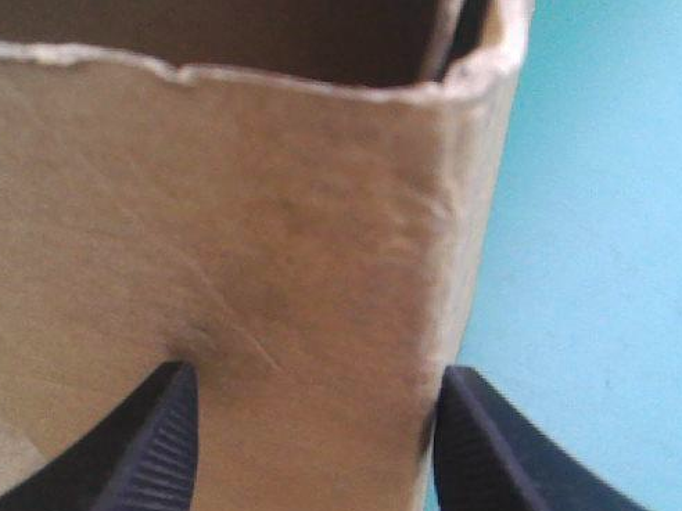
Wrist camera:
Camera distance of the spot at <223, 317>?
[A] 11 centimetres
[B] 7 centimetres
A

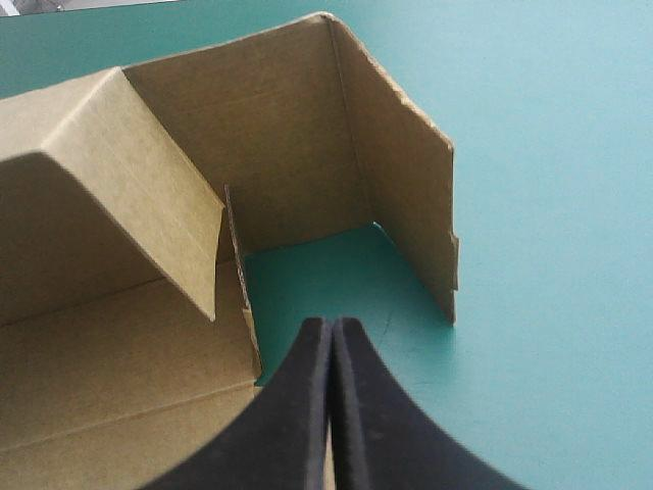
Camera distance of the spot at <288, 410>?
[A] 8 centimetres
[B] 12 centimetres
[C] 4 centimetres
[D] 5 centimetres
A

